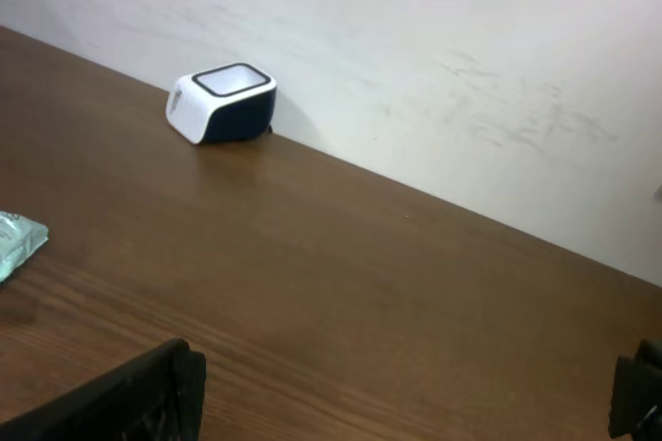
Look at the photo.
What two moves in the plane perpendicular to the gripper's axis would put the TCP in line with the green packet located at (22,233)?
Left: 24.9 cm; down: 4.8 cm
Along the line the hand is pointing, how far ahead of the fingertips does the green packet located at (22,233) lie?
16.5 cm
